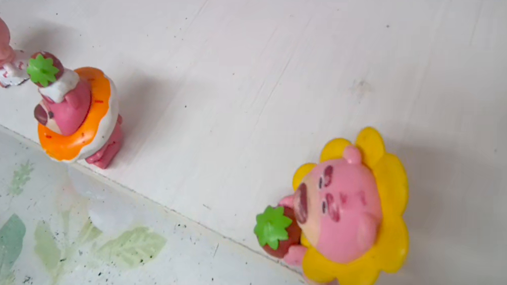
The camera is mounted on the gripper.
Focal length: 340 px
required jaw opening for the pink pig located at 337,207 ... 0.03 meters
